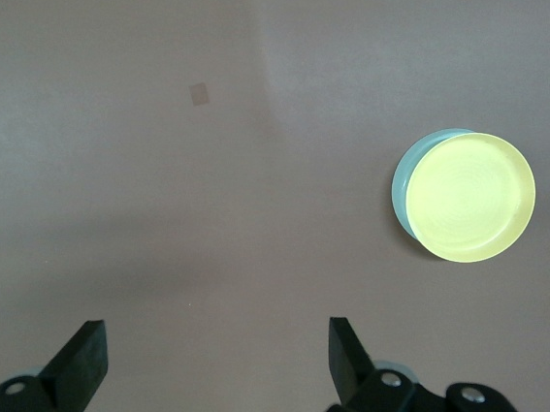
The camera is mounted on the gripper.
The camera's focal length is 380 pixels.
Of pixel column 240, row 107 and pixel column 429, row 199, pixel column 429, row 199 is higher.
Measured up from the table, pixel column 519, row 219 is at 4 cm.
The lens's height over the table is 56 cm.
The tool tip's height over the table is 40 cm.
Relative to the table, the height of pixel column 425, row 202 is 3 cm.
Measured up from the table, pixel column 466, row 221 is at 3 cm.
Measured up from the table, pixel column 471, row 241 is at 3 cm.
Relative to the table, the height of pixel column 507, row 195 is 3 cm.
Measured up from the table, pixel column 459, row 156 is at 3 cm.
